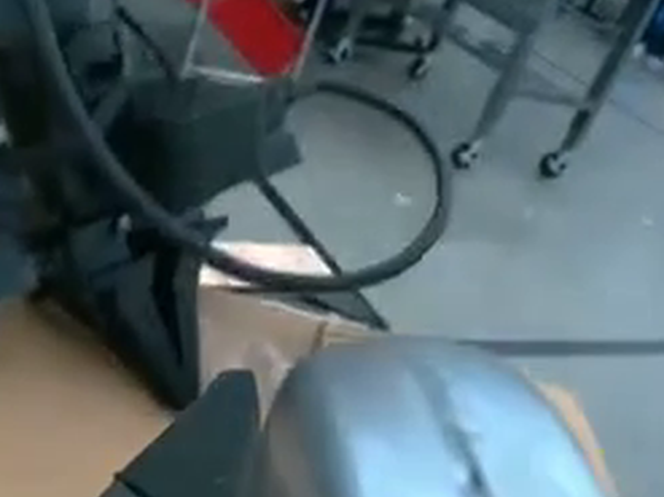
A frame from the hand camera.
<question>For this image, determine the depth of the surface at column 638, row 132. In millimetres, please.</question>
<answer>Estimated at 5264 mm.</answer>
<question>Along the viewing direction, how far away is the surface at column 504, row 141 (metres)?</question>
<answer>4.216 m.</answer>
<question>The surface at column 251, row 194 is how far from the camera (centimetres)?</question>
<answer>I'd estimate 281.8 cm.</answer>
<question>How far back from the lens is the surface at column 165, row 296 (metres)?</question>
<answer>It's about 0.353 m away.</answer>
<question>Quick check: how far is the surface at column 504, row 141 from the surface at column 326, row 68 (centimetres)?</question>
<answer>My estimate is 90.5 cm.</answer>
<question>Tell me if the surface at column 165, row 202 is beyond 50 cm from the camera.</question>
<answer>no</answer>
